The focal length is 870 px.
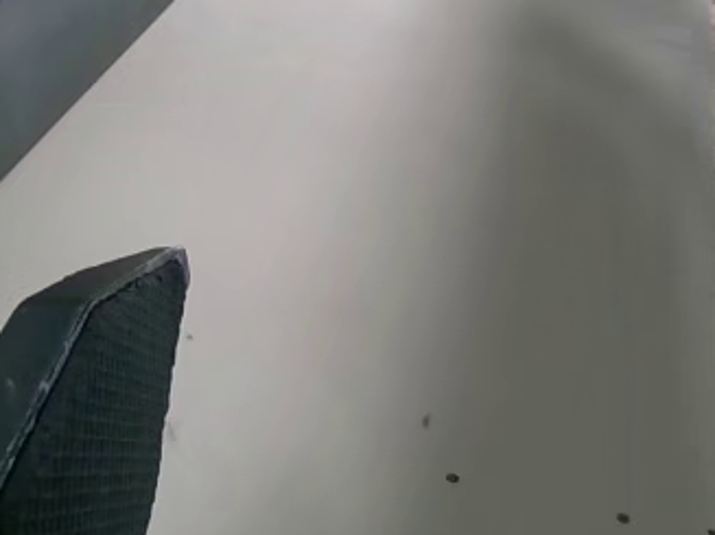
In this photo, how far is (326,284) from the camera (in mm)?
210

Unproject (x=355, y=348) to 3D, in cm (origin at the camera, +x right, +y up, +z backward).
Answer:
(0.0, -1.8, -20.0)

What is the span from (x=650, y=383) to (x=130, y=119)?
0.153 m

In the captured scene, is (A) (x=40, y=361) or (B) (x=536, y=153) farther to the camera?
(B) (x=536, y=153)

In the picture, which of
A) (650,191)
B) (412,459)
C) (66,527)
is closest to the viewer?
(66,527)

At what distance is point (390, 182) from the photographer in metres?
0.231

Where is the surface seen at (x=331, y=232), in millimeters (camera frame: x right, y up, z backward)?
(-7, 9, -219)

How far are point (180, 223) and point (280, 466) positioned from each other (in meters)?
0.070

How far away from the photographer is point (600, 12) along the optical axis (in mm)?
282

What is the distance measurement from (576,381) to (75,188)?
13.4 centimetres

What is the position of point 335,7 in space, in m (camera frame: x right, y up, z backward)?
(-0.007, 0.084, -0.273)

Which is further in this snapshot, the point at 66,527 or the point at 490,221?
the point at 490,221

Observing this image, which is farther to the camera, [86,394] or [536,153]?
[536,153]

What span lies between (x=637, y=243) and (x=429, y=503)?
3.59 inches

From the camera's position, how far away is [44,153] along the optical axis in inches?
9.09

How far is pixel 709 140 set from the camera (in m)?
0.249

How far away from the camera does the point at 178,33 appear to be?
0.261 metres

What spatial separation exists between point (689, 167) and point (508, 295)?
75 millimetres

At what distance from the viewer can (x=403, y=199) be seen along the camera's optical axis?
0.227 meters

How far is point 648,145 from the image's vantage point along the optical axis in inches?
9.66

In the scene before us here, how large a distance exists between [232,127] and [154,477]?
0.521ft

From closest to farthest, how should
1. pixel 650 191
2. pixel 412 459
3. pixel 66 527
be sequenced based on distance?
pixel 66 527 < pixel 412 459 < pixel 650 191

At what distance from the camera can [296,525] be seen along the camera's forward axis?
0.174 metres
